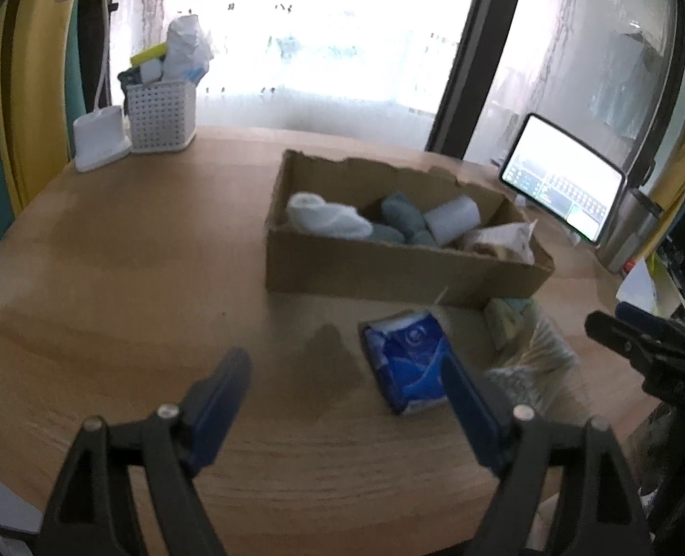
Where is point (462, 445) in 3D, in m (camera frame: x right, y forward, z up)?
(0.084, 0.168, -0.117)

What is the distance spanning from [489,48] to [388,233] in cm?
51.2

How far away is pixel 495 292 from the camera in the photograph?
24.0 cm

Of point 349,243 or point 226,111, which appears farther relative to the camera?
point 226,111

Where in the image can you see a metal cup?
[629, 231]

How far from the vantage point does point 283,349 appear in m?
0.197

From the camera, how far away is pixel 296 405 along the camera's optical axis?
0.171 m

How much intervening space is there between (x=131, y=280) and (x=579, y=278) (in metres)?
0.570

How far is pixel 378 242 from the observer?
0.187 meters

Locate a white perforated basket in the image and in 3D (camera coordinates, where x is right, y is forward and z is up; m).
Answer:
(161, 116), at (-0.260, 0.313, 0.232)

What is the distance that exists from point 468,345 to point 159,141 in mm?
478

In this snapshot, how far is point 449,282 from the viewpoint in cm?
22.5

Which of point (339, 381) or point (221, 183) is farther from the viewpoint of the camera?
point (221, 183)

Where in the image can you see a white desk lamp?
[98, 135]

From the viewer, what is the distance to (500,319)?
0.230m

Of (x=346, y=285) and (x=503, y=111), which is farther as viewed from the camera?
(x=503, y=111)

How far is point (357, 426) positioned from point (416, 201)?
231 mm

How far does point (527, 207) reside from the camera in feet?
1.542

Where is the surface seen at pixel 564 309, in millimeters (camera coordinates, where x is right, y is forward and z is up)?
(279, 288, -40)

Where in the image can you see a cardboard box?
[393, 270]

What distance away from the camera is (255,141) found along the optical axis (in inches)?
16.76

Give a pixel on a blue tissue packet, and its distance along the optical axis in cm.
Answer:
(410,360), 19.2 cm
